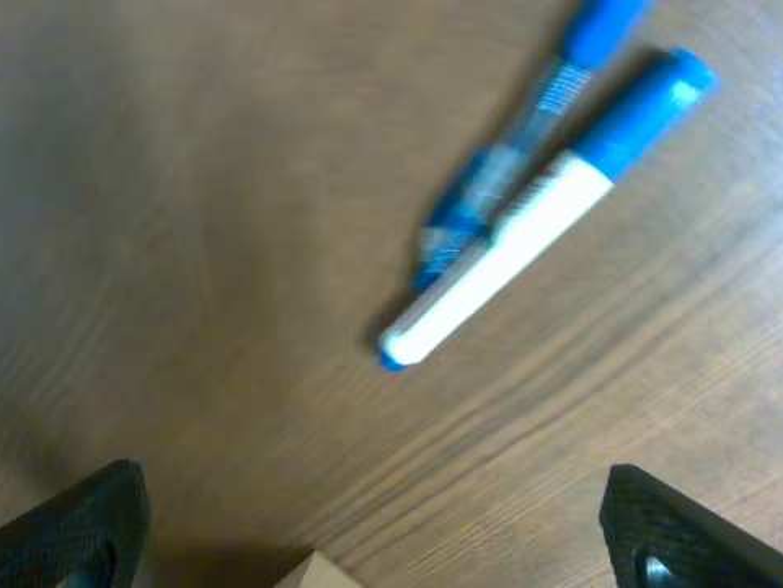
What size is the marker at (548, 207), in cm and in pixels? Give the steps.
Physical span ≈ 13.8 cm
Opposite edges: (384, 367), (699, 61)
Span in pixels = √((699 − 384)² + (367 − 61)²) = 439 px
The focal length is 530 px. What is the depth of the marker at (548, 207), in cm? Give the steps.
Depth = focal length × physical span / span in pixels = 530 × 13.8 / 439 = 16.7 cm
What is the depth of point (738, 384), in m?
0.185
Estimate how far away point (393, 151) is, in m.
0.186
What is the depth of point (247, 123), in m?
0.195
